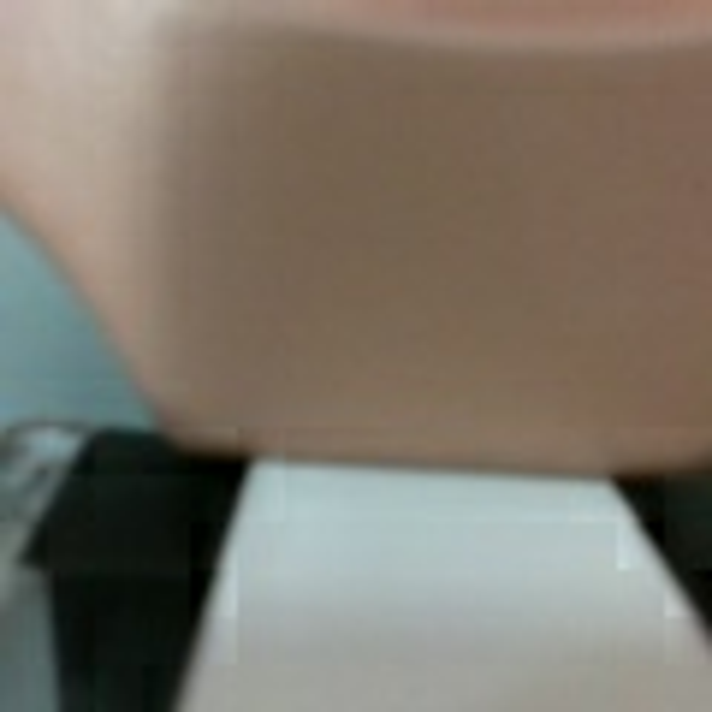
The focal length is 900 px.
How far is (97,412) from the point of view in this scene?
18.7cm

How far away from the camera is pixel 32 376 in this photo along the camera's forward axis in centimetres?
18.3

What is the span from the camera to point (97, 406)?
18.7 centimetres

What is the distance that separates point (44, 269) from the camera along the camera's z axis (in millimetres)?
178
